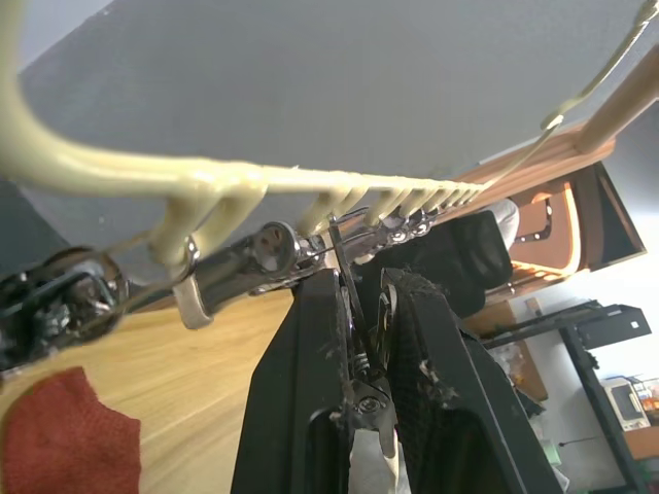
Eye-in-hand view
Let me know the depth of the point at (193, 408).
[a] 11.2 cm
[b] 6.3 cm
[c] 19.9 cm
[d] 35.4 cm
[d] 35.4 cm
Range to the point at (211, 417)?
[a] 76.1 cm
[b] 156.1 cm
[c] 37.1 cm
[c] 37.1 cm
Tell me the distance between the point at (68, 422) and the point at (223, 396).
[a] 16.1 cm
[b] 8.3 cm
[a] 16.1 cm
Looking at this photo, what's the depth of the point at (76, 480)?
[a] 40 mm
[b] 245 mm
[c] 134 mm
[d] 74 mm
[b] 245 mm
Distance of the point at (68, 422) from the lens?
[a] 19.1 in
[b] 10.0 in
[b] 10.0 in
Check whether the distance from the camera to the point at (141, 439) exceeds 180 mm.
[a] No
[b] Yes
[b] Yes
